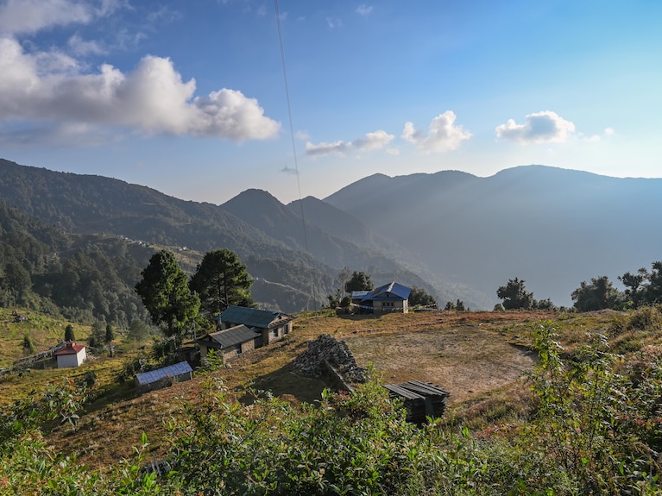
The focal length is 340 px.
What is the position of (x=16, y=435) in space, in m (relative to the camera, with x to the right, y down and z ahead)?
(-5.39, 3.23, 5.69)

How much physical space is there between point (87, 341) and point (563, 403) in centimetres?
8320

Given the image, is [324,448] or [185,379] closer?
[324,448]

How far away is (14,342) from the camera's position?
6437cm

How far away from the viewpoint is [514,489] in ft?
15.5

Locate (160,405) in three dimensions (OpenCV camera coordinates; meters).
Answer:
(-10.27, 9.59, 20.33)

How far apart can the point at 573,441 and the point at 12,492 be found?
7.29 m

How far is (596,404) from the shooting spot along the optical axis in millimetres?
5231

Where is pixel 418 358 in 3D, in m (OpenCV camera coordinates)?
(6.87, 8.89, 27.66)

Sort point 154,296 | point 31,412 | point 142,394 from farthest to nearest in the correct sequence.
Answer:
point 154,296, point 142,394, point 31,412

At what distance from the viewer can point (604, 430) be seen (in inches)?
211

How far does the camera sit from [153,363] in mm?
31775

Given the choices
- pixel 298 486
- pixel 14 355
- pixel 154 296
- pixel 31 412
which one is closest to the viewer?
pixel 298 486

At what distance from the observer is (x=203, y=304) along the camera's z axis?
46.1m

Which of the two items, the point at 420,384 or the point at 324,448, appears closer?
the point at 324,448

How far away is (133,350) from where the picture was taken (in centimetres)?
5615

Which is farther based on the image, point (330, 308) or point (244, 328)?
point (330, 308)

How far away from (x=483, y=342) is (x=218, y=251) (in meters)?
31.3

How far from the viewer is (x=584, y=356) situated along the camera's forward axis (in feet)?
20.4

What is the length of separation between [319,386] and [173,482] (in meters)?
19.0

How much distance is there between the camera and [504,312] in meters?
48.5

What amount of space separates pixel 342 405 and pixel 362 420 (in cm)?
48

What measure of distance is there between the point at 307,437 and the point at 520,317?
150 ft
